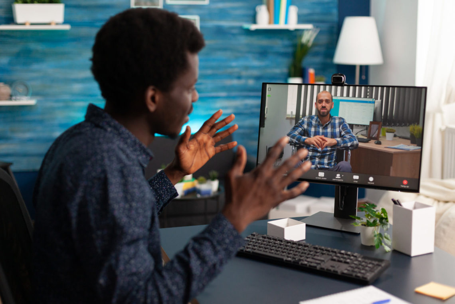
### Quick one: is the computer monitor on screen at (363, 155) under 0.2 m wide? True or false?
false

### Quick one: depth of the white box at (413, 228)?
Roughly 1.93 m.

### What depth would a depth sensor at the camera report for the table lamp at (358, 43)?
The depth is 4.22 m.

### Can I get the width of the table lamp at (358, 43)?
0.26 m or so.

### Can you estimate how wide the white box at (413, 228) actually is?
My estimate is 0.12 m.

